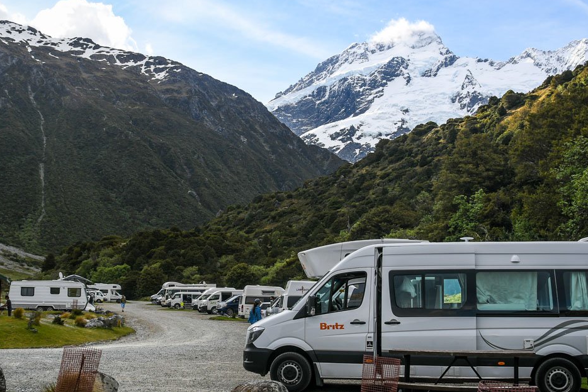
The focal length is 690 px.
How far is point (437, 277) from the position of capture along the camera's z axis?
46.5 ft

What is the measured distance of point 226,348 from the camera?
1051 inches

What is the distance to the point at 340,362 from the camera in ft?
46.4

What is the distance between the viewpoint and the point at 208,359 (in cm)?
2212

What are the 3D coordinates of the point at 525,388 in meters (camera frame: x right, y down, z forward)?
(2.26, 1.88, 6.87)

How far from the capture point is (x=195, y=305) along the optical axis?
195 ft

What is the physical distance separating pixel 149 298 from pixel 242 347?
52.9m

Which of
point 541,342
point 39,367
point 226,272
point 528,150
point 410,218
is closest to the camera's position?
point 541,342

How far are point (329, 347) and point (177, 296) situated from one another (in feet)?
171

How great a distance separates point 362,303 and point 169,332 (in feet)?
75.2

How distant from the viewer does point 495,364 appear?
43.9 feet

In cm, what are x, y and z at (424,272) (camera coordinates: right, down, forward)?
(265, 157, 1423)

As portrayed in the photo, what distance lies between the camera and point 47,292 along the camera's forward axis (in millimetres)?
53432

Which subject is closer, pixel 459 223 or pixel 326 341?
pixel 326 341

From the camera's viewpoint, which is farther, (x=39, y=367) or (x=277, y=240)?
(x=277, y=240)

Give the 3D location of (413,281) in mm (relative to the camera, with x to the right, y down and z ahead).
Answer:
(2424, 1750, 14230)

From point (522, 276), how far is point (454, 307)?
149cm

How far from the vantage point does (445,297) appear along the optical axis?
14.0 metres

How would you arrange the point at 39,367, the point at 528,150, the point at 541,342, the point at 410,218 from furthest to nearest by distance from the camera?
the point at 410,218
the point at 528,150
the point at 39,367
the point at 541,342

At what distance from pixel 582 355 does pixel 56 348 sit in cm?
1917

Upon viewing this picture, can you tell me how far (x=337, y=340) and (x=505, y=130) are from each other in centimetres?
5660

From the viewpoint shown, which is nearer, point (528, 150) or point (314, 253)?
point (314, 253)

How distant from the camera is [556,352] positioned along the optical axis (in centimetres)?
1361
